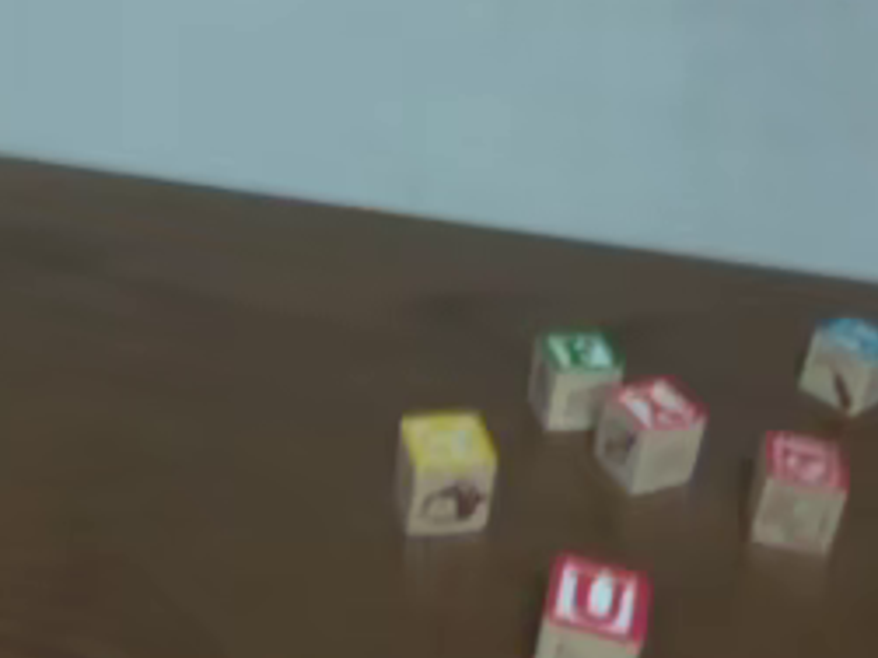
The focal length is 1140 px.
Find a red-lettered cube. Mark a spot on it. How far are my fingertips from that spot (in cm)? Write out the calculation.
Where the fingertips would meet: pixel (453, 569), depth: about 9.5 cm
Red-lettered cube: pixel (795, 474), depth: about 41.7 cm
Ahead = object depth - fingertip depth = 41.7 - 9.5 = 32.2 cm
Right of the fingertips: about 12.2 cm
Down from the fingertips: about 7.9 cm
Straight-line distance = sqrt(ahead^2 + right^2 + down^2) = sqrt(32.2^2 + 12.2^2 + 7.9^2) = 35.3 cm
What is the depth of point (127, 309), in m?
0.519
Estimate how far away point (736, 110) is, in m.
0.611
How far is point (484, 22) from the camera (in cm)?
60.2
